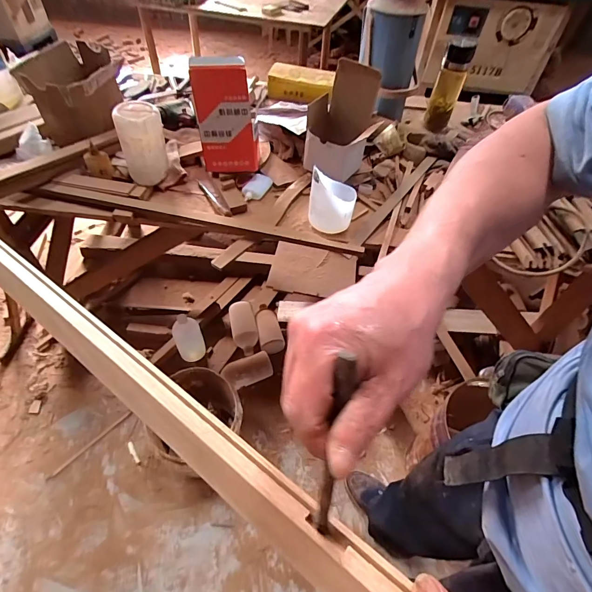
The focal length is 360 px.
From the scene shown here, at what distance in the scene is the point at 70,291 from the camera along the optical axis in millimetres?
1067

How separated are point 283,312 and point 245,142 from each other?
0.78 m

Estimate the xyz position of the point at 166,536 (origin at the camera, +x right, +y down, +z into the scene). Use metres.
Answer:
(-0.357, 0.663, 1.001)

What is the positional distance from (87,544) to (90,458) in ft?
0.73

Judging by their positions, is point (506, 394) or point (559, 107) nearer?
point (559, 107)

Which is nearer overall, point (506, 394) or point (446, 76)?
point (506, 394)

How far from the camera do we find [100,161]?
2.621 feet

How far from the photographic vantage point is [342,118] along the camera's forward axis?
89.8cm

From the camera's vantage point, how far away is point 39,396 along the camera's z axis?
120.4cm

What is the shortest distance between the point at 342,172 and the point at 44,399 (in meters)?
1.20

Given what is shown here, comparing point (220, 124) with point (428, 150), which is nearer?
point (220, 124)

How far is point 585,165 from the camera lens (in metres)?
0.26

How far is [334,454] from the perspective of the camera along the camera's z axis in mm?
181

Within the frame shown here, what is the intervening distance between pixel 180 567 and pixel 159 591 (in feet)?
0.22

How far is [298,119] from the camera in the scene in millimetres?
909

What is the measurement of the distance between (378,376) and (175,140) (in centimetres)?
90.1

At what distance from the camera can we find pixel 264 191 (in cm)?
86.1

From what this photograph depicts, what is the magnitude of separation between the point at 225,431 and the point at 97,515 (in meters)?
0.98

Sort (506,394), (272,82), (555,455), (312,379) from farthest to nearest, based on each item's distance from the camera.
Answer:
(272,82), (506,394), (555,455), (312,379)

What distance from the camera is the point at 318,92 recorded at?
1.16 meters

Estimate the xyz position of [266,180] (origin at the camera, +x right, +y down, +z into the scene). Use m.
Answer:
(-0.070, -0.278, 0.874)

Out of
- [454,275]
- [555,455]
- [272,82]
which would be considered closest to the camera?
[454,275]

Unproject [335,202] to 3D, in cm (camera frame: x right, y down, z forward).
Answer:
(8.0, -19.0, 73.4)
